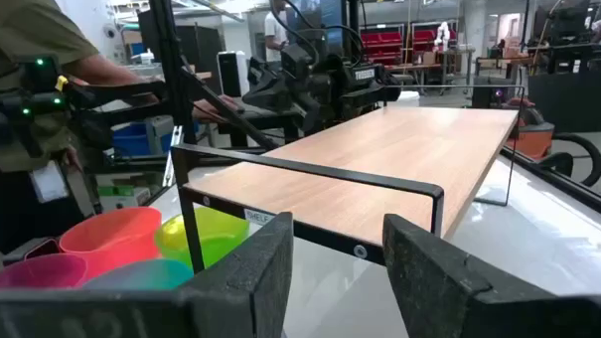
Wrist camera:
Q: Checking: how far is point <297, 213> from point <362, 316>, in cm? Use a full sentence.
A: Point <362, 316> lies at a distance from point <297, 213> of about 17.3 cm.
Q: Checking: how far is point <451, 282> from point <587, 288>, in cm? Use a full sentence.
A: Point <587, 288> lies at a distance from point <451, 282> of about 39.3 cm.
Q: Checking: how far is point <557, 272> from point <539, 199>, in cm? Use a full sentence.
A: Point <539, 199> lies at a distance from point <557, 272> of about 20.6 cm.
